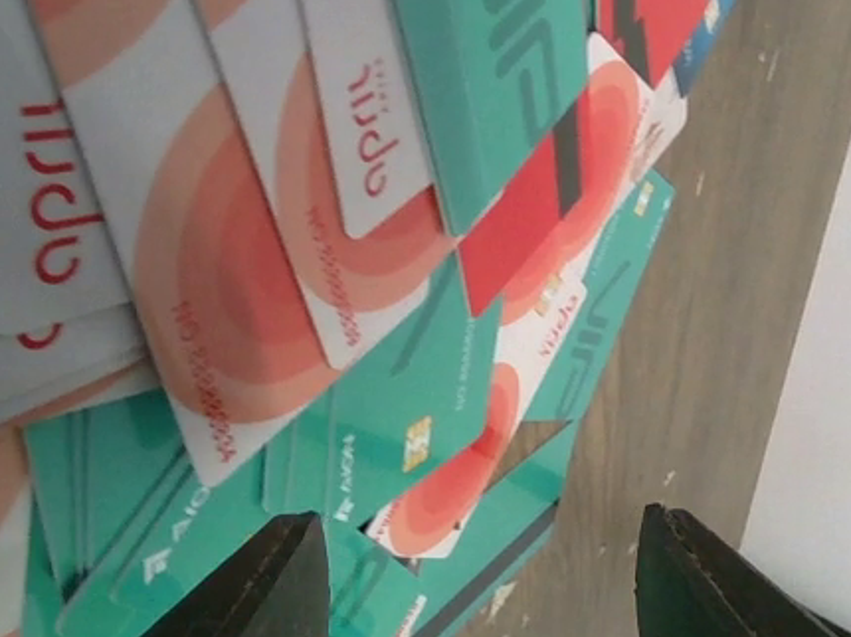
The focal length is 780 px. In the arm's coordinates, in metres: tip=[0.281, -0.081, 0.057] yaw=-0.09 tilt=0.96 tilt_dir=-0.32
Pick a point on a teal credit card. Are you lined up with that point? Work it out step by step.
Teal credit card: at (626, 240)
Spot straight below the gripper: (264, 422)
Offset right in the picture ~ 0.148 m
Offset up in the picture ~ -0.052 m (measured in the arm's xy plane; from this camera angle, the point appears above the landing spot)
Picture right, in the arm's axes = (cos(yaw), sin(yaw)) = (cos(-0.09), sin(-0.09)) = (0.996, -0.090)
Picture up, in the arm's axes = (-sin(yaw), cos(yaw)) = (0.090, 0.996)
Move = offset right * picture right + offset up * picture up = 0.148 * (0.996, -0.090) + (-0.052) * (0.090, 0.996) = (0.143, -0.065) m
New position = tip + move = (0.281, -0.081) + (0.143, -0.065) = (0.424, -0.146) m
Distance to move = sqrt(0.143**2 + (-0.065)**2) = 0.157 m
Lined up (within 0.02 m)? 0.157 >= 0.02, so no
